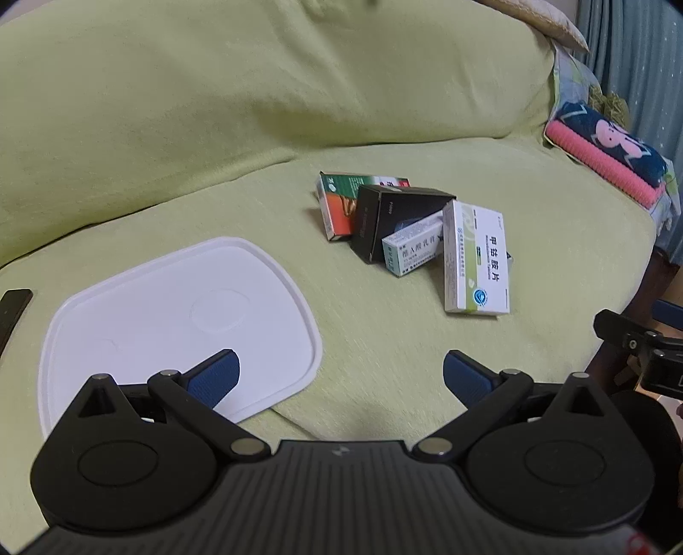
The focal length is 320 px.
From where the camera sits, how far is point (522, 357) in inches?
11.07

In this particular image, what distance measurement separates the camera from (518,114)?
86.3 centimetres

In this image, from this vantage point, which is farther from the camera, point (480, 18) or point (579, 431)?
point (480, 18)

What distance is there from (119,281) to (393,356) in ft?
0.991

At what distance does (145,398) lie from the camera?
0.084 m

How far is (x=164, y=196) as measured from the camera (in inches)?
17.58

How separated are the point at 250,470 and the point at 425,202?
1.132 ft

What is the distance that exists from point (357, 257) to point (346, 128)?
1.251 ft

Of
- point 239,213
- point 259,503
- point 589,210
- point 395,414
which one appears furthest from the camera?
point 589,210

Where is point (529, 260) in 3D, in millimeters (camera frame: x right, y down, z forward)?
(257, -27, 397)

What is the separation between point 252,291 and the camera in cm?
30.2

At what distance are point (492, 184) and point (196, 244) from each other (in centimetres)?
54.0

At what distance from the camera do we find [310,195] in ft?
1.548

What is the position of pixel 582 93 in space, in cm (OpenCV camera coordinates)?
(103.4, -81.3, 93.7)

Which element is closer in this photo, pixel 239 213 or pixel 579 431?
pixel 579 431

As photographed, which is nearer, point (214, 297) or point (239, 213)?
point (214, 297)

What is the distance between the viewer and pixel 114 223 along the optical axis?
40.4 cm

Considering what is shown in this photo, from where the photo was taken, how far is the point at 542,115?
0.931m

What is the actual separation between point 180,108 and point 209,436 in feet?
1.620

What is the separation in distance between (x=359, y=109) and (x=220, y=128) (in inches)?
11.36

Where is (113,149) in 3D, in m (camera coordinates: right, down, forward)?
(-0.341, -0.192, 0.357)

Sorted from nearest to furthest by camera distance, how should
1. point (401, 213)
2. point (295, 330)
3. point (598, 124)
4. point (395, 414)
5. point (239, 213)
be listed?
1. point (395, 414)
2. point (295, 330)
3. point (401, 213)
4. point (239, 213)
5. point (598, 124)

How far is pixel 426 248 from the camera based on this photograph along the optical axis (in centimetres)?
35.3
